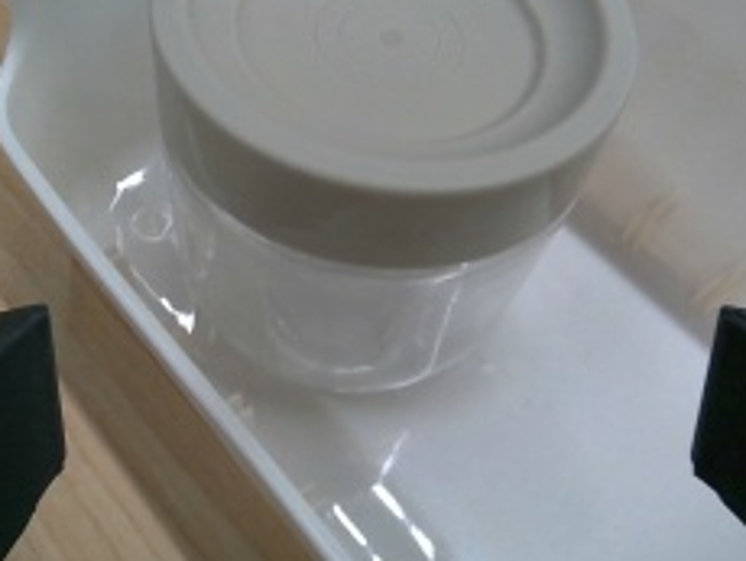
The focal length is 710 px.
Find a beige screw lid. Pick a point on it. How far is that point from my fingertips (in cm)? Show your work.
Where the fingertips would meet: pixel (369, 335), depth ≈ 11.2 cm
Beige screw lid: pixel (394, 43), depth ≈ 11.8 cm
Forward = object depth - fingertip depth = 11.8 - 11.2 = 0.6 cm
Right of the fingertips ≈ 0.5 cm
Down from the fingertips ≈ -4.9 cm
Total distance = √(forward² + right² + down²) = √(0.6² + 0.5² + (-4.9)²) = 5.0 cm
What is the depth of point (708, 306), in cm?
18.9
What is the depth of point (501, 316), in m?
0.180
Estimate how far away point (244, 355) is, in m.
0.173
